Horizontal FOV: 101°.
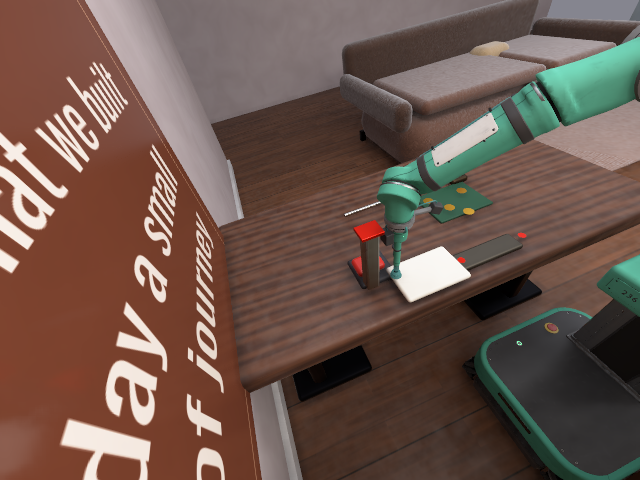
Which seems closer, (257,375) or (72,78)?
(72,78)

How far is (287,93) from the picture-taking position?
15.107 ft

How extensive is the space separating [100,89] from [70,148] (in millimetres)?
234

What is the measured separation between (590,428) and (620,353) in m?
0.28

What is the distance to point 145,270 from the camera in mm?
432

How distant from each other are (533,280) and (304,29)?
15.022 ft

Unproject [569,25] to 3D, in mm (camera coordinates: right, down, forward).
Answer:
(2611, -2245, 2780)

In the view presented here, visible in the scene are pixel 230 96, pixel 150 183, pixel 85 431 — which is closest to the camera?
pixel 85 431

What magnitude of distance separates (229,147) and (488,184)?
342.7cm

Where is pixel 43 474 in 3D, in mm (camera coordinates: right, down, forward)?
(-205, 174, 197)

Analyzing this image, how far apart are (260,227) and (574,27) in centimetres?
394.7

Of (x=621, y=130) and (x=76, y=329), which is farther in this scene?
(x=621, y=130)

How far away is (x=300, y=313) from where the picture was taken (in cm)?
78.7

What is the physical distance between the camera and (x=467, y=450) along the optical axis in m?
1.10

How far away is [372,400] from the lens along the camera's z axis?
1.28 m

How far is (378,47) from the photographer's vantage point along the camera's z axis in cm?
267.3

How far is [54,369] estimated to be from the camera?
0.764 ft

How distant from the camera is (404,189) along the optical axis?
1.717 feet

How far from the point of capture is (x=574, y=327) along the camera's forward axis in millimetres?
1118

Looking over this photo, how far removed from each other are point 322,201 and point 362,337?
619 mm

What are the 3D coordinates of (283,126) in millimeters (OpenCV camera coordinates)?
(-536, -1667, 3902)

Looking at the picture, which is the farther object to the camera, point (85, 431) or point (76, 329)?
point (76, 329)

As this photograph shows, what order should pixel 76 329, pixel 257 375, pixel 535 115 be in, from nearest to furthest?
pixel 76 329
pixel 535 115
pixel 257 375
